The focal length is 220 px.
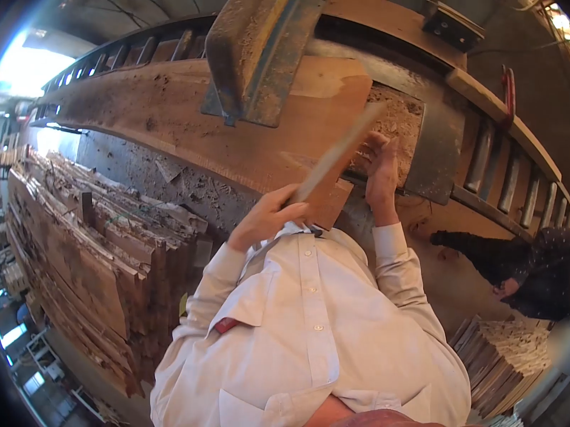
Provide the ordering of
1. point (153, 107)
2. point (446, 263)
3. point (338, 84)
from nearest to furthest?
point (338, 84)
point (153, 107)
point (446, 263)

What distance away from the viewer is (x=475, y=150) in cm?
50.0

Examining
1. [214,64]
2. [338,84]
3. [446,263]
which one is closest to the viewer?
[214,64]

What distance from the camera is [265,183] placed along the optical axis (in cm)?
52.9

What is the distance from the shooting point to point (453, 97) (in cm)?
45.8

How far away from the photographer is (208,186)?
155.9cm

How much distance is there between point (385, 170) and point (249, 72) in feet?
0.982

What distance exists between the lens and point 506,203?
47.5 cm

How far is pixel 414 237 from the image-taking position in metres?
1.406

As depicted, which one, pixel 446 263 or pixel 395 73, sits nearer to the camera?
pixel 395 73

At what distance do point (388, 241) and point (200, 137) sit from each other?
0.524 meters

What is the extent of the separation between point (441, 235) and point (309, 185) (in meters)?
1.348

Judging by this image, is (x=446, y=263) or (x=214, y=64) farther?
(x=446, y=263)

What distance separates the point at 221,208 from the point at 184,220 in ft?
0.971

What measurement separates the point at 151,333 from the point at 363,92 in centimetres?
130.7

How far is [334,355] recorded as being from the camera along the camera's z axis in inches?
7.32

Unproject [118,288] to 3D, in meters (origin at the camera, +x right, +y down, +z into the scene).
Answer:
(-0.597, 0.251, 0.570)

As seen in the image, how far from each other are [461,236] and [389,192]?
1206mm

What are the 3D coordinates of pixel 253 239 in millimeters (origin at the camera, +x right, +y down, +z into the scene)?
(-56, 45, 381)

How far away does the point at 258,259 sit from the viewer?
43.9 cm

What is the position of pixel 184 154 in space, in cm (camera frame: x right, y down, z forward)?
(-28.0, -16.4, 54.4)

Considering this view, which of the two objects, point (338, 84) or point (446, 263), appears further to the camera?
point (446, 263)

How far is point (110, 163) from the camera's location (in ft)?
5.572
